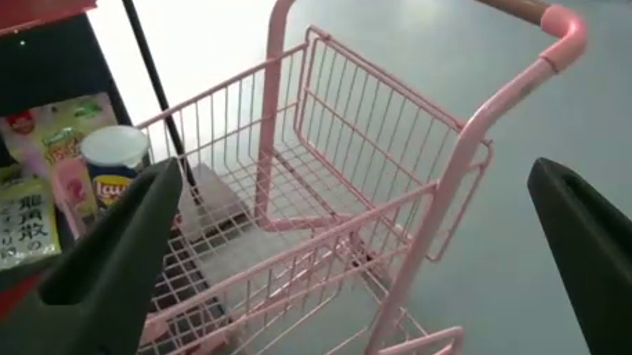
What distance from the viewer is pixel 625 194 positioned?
4.949 feet

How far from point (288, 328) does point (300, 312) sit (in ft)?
0.163

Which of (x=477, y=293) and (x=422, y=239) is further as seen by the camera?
(x=477, y=293)

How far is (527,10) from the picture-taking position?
52.8 centimetres

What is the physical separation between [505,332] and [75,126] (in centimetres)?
109.6

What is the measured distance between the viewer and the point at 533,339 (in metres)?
1.155

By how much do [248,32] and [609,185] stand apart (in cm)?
180.3

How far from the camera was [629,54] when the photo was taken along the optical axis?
84.05 inches

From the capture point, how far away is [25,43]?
82.7 cm

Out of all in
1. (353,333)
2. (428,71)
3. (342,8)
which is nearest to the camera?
(353,333)

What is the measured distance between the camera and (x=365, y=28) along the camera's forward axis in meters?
2.392

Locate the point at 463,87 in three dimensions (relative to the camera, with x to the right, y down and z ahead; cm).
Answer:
(64.6, -38.9, 199.0)

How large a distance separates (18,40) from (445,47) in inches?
73.86

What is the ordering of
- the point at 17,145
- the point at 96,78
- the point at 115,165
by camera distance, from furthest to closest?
the point at 96,78 → the point at 17,145 → the point at 115,165

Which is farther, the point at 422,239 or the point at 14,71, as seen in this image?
the point at 14,71

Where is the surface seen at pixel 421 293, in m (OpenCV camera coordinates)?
(0.291, 0.323, 1.245)

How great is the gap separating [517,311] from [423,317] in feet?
0.841

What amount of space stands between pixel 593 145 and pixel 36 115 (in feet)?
5.763

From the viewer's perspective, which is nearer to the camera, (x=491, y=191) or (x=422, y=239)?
(x=422, y=239)

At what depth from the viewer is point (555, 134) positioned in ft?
5.661

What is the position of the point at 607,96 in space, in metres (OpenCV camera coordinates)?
(1.225, -0.341, 1.905)

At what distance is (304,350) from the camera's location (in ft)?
3.630

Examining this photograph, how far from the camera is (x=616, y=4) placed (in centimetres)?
248.4
